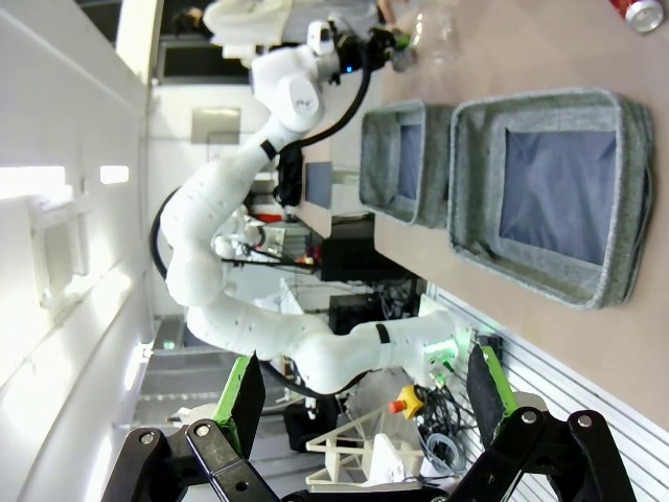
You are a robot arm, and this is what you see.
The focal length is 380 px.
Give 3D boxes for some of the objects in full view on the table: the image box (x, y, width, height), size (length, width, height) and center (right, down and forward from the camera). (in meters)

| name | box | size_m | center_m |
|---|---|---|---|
| gray fabric bin | [448, 89, 204, 221] | [0.283, 0.230, 0.076] | [0.253, -0.075, 0.418] |

